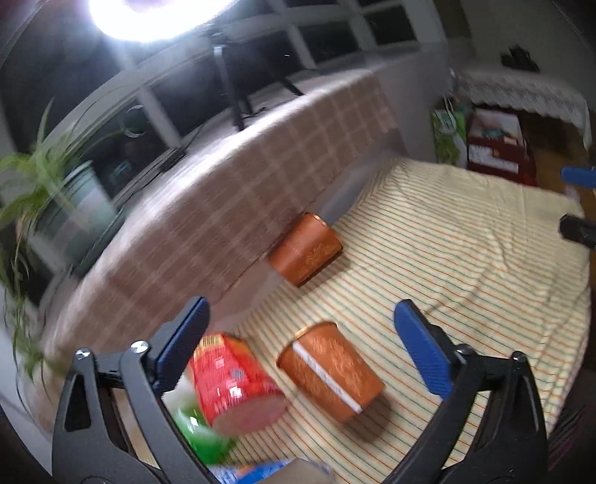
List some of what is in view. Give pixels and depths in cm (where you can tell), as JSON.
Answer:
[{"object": "orange paper cup", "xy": [330, 372], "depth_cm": 16.0}, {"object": "green bottle", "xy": [201, 436]}, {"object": "red cup", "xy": [234, 383], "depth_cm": 16.6}]

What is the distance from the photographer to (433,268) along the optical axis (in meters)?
0.243

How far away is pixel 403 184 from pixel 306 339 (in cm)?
30.4

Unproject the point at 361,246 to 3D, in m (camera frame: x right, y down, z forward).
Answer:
(0.089, 0.014, 0.319)

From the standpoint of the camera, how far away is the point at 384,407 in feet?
0.533

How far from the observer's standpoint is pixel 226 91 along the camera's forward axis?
0.916 ft

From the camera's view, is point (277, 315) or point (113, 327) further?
point (277, 315)

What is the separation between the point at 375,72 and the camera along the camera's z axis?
35.2 cm

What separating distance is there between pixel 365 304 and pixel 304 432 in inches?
6.43

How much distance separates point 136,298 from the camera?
0.202 meters

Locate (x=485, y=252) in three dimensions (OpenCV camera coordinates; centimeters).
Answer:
(23.2, 2.1, 21.4)

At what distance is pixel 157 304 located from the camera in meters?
0.220

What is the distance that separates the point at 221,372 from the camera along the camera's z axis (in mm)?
178

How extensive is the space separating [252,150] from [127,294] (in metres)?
0.220

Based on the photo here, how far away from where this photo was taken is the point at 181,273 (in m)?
0.234

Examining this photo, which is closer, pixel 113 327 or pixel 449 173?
pixel 113 327

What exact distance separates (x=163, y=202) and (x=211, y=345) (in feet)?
0.532

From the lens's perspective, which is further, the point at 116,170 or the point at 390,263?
the point at 116,170
